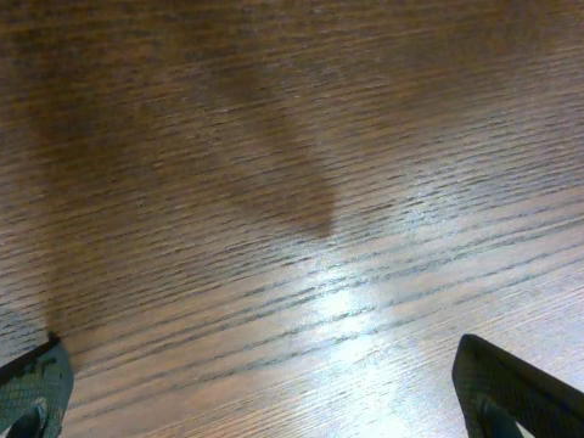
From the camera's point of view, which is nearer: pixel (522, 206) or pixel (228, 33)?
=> pixel (228, 33)
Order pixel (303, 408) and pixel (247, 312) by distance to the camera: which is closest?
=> pixel (247, 312)
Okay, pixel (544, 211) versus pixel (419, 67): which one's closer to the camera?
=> pixel (419, 67)
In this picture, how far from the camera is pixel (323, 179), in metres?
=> 0.102 metres
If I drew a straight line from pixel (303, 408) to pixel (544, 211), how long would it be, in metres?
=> 0.109 metres
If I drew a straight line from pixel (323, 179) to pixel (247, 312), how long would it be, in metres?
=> 0.042 metres
